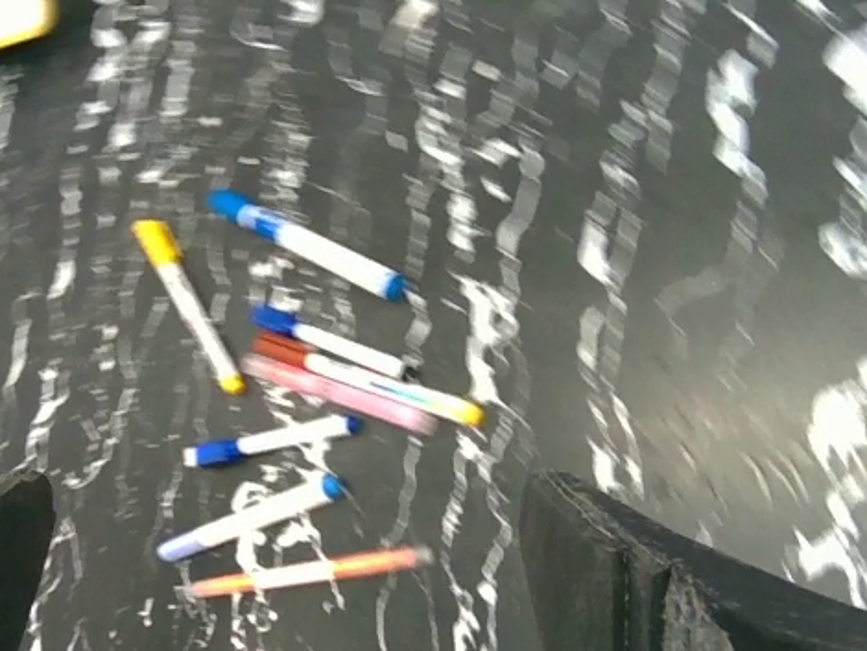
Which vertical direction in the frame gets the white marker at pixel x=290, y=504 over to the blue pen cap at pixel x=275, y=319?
up

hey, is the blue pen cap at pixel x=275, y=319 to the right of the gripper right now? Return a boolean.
false

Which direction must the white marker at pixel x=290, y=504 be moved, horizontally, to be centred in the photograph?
right

